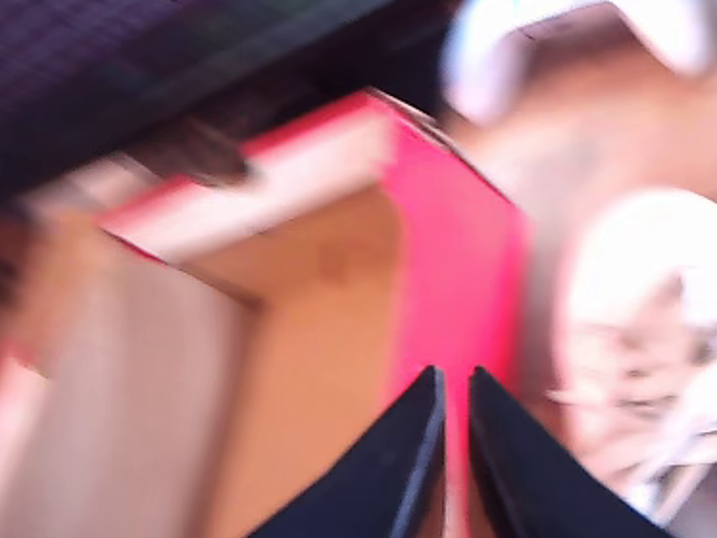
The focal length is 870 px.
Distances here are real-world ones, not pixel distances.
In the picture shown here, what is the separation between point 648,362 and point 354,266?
0.22 meters

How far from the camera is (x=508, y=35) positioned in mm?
470

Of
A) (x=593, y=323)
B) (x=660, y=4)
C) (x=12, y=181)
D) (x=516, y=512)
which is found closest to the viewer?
(x=516, y=512)

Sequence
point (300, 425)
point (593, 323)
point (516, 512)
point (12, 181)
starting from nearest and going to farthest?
point (516, 512), point (593, 323), point (300, 425), point (12, 181)

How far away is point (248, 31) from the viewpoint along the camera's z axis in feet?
1.42

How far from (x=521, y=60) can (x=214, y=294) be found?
229 mm

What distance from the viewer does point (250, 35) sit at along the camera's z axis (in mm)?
436

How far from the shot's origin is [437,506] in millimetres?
116

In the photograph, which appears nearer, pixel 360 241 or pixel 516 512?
pixel 516 512

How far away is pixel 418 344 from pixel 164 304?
22.0 centimetres

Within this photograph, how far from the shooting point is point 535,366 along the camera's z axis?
0.39m

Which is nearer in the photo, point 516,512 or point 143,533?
point 516,512

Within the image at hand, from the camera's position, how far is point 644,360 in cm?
27.8

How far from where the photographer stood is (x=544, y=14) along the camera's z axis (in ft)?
1.46

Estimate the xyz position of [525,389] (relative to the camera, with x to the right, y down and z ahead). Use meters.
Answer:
(0.075, 0.054, 0.391)

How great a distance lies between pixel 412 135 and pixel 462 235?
1.90 inches

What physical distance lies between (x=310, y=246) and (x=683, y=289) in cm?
22.1

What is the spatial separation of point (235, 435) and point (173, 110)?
18.7 centimetres

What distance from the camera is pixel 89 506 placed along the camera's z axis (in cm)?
46.3

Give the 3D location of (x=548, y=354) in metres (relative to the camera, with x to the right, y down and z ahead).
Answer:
(0.085, 0.039, 0.390)

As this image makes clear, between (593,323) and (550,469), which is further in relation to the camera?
(593,323)

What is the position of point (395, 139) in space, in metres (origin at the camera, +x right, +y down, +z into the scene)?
(0.015, -0.054, 0.358)

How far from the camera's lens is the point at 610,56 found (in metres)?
0.46
